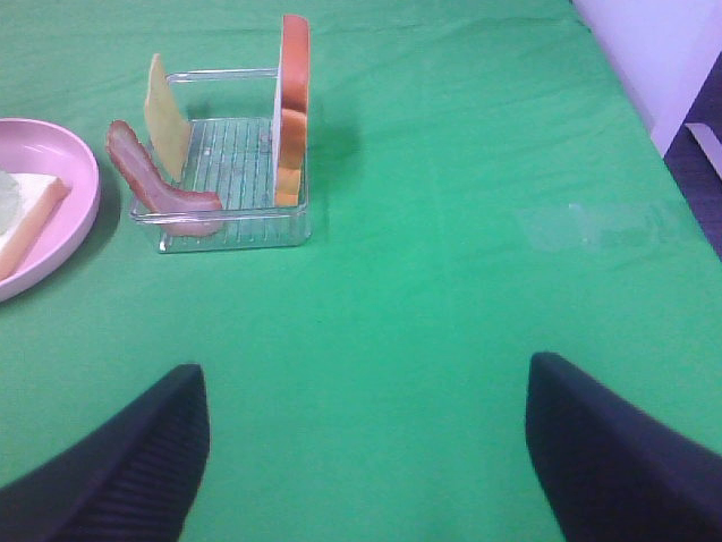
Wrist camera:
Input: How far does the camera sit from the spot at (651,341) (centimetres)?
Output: about 41 cm
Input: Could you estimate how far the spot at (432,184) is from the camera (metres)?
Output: about 0.51 m
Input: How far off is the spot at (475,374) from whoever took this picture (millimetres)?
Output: about 394 mm
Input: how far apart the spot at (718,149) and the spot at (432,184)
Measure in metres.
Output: about 1.37 m
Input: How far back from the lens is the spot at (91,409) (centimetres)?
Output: about 38 cm
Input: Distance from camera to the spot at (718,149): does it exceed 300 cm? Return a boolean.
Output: false
